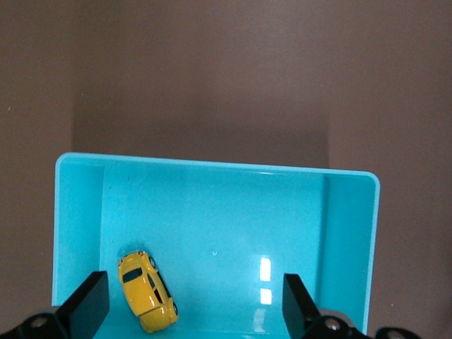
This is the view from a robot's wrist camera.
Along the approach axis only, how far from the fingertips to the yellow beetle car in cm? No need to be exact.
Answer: 18 centimeters.
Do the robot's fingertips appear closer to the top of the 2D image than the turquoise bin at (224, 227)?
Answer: No.
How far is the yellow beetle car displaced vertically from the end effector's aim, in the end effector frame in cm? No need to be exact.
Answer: 11 centimeters down.
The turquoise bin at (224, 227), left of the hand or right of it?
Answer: Right.
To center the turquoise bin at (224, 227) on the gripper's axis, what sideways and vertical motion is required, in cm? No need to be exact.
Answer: 2 centimeters right, 4 centimeters down.
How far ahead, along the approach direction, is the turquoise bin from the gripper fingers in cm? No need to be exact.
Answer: 23 centimeters.
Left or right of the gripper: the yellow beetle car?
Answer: Left.
